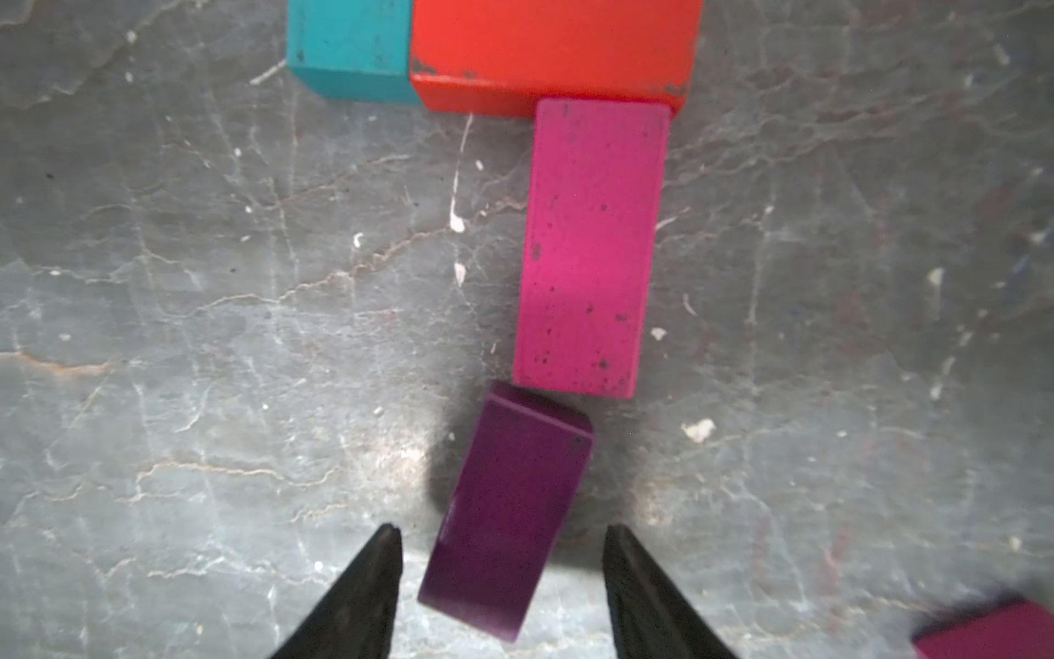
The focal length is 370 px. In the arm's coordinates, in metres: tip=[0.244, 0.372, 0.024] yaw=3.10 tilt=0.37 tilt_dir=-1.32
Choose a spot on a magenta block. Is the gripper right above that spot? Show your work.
Magenta block: pixel (587, 244)
Spot straight below the gripper: (510, 540)
Offset right in the picture ~ 0.017 m
Offset up in the picture ~ 0.069 m
Picture right, in the arm's axes = (cos(yaw), sin(yaw)) = (cos(3.10), sin(3.10)) = (-0.999, 0.042)
Picture up, in the arm's axes = (-sin(yaw), cos(yaw)) = (-0.042, -0.999)
Move = offset right * picture right + offset up * picture up = 0.017 * (-0.999, 0.042) + 0.069 * (-0.042, -0.999) = (-0.020, -0.068) m
Target = tip + move = (0.244, 0.372) + (-0.020, -0.068) = (0.224, 0.304) m
Distance to move = sqrt((-0.020)**2 + (-0.068)**2) = 0.071 m
Lined up (within 0.02 m)? 0.071 >= 0.02, so no
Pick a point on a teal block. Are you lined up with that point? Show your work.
Teal block: pixel (347, 45)
Spot straight below the gripper: (510, 540)
Offset right in the picture ~ -0.036 m
Offset up in the picture ~ 0.109 m
Picture right, in the arm's axes = (cos(yaw), sin(yaw)) = (cos(3.10), sin(3.10)) = (-0.999, 0.042)
Picture up, in the arm's axes = (-sin(yaw), cos(yaw)) = (-0.042, -0.999)
Move = offset right * picture right + offset up * picture up = -0.036 * (-0.999, 0.042) + 0.109 * (-0.042, -0.999) = (0.031, -0.110) m
Target = tip + move = (0.244, 0.372) + (0.031, -0.110) = (0.275, 0.262) m
Distance to move = sqrt(0.031**2 + (-0.110)**2) = 0.114 m
Lined up (within 0.02 m)? 0.114 >= 0.02, so no
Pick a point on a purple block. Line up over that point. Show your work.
Purple block: pixel (508, 506)
Spot straight below the gripper: (510, 540)
Offset right in the picture ~ 0.000 m
Offset up in the picture ~ 0.009 m
Picture right, in the arm's axes = (cos(yaw), sin(yaw)) = (cos(3.10), sin(3.10)) = (-0.999, 0.042)
Picture up, in the arm's axes = (-sin(yaw), cos(yaw)) = (-0.042, -0.999)
Move = offset right * picture right + offset up * picture up = 0.000 * (-0.999, 0.042) + 0.009 * (-0.042, -0.999) = (0.000, -0.009) m
Target = tip + move = (0.244, 0.372) + (0.000, -0.009) = (0.244, 0.363) m
Distance to move = sqrt(0.000**2 + (-0.009)**2) = 0.009 m
Lined up before moving (within 0.02 m)? 0.009 < 0.02, so yes
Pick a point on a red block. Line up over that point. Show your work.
Red block: pixel (553, 51)
Spot straight below the gripper: (510, 540)
Offset right in the picture ~ 0.010 m
Offset up in the picture ~ 0.105 m
Picture right, in the arm's axes = (cos(yaw), sin(yaw)) = (cos(3.10), sin(3.10)) = (-0.999, 0.042)
Picture up, in the arm's axes = (-sin(yaw), cos(yaw)) = (-0.042, -0.999)
Move = offset right * picture right + offset up * picture up = 0.010 * (-0.999, 0.042) + 0.105 * (-0.042, -0.999) = (-0.014, -0.104) m
Target = tip + move = (0.244, 0.372) + (-0.014, -0.104) = (0.230, 0.268) m
Distance to move = sqrt((-0.014)**2 + (-0.104)**2) = 0.105 m
Lined up before moving (within 0.02 m)? 0.105 >= 0.02, so no
